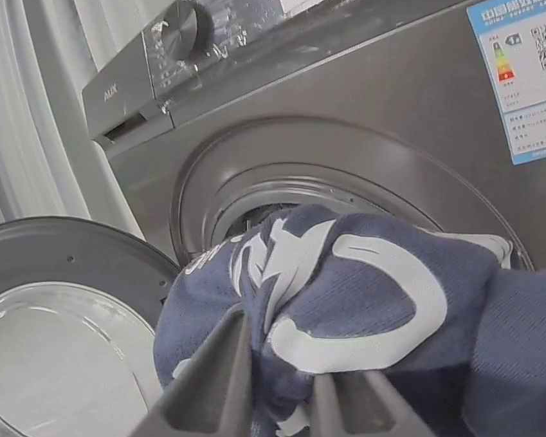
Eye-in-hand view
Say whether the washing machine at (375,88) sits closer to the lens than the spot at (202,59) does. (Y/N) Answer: Y.
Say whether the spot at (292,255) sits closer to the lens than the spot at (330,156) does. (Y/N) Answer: Y.
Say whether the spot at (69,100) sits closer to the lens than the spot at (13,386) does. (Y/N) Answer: N.
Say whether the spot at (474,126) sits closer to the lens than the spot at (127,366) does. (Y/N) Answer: Y.
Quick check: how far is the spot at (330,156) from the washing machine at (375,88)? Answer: 7.9 centimeters.
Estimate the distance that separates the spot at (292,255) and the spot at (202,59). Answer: 26.9 centimeters.
